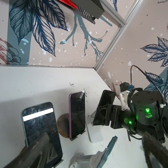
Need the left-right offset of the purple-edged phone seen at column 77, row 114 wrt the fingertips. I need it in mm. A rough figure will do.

60 left

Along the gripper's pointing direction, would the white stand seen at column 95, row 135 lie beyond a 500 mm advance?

Nope

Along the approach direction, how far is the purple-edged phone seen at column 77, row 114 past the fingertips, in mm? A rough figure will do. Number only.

194

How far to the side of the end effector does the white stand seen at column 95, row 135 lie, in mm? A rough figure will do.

6 right

